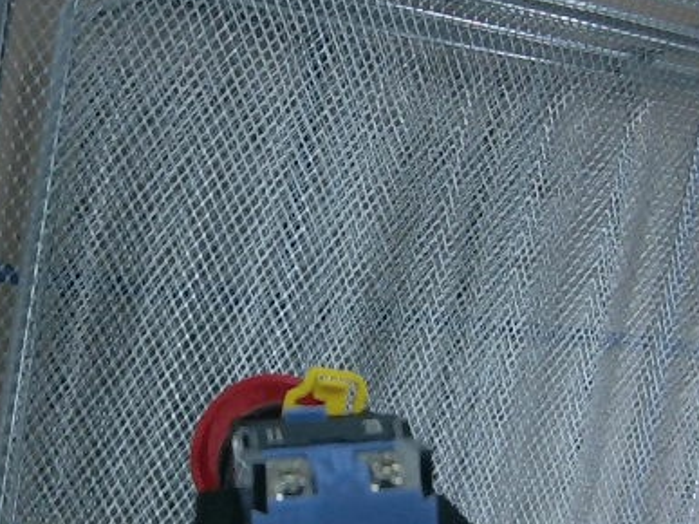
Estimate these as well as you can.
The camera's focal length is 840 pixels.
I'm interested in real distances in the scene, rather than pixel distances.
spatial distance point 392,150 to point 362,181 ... 0.019m
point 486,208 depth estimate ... 0.381m
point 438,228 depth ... 0.376m
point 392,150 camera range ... 0.368m
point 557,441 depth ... 0.410m
